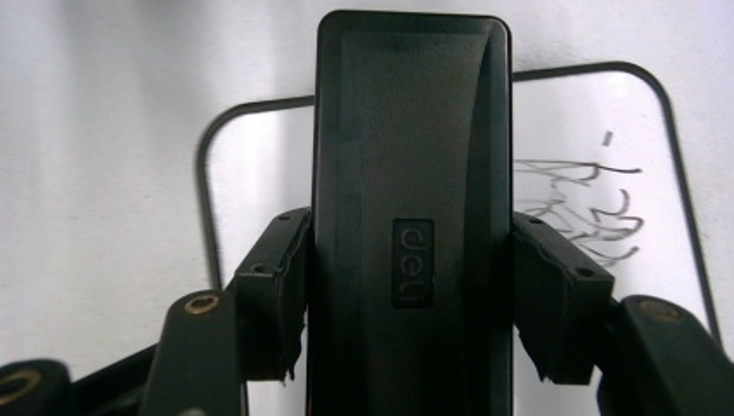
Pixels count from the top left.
Query: Next: the spot at (485, 387) or the spot at (187, 201), which is closer to the camera?
Result: the spot at (485, 387)
Query: What depth would a depth sensor at the camera report for the spot at (57, 28)? Round it.
Result: 5 inches
Query: I want to know how far the spot at (577, 170) is from the camera. Round it.
Result: 5 inches
Query: Along the viewing direction, how far away is the spot at (277, 32)? Round it.
Result: 5 inches
Query: How far back from the lens is the spot at (424, 39)? Round it.
Result: 3 inches
